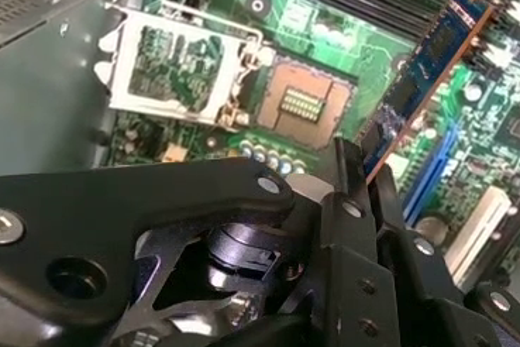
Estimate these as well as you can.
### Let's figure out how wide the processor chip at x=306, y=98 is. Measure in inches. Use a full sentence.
The estimated width of the processor chip at x=306, y=98 is 1.6 in.

